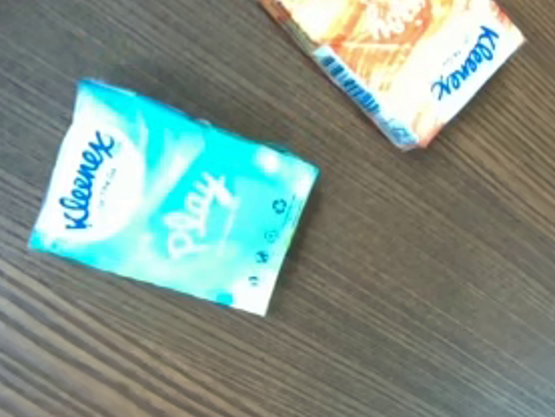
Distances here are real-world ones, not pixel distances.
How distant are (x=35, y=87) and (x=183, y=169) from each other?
0.059m

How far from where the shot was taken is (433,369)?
250mm

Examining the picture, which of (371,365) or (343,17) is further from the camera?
(371,365)

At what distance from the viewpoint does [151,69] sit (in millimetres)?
227

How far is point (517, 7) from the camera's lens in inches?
9.41

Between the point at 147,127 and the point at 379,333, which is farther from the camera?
the point at 379,333

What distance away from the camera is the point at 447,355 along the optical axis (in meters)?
0.250

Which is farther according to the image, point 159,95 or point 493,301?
point 493,301

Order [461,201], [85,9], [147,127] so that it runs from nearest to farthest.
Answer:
[147,127], [85,9], [461,201]

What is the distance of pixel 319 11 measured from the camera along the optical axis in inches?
8.10

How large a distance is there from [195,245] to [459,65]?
101 millimetres

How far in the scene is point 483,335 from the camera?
25.1cm

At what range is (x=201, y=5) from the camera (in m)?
0.227

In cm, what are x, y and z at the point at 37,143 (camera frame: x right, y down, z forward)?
(-7.5, -2.0, 22.5)

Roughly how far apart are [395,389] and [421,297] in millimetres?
38

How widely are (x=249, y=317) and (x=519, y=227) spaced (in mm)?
111

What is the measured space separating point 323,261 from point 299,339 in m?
0.031

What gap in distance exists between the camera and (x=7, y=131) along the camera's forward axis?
0.735 feet

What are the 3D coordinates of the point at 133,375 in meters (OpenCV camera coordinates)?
(-0.050, 0.059, 0.236)

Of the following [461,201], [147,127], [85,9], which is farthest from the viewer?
[461,201]

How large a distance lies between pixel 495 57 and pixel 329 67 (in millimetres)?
55

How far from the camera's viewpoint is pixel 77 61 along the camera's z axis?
22.4 centimetres

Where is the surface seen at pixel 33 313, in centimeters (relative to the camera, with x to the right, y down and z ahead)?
(-8.0, 3.6, 23.0)
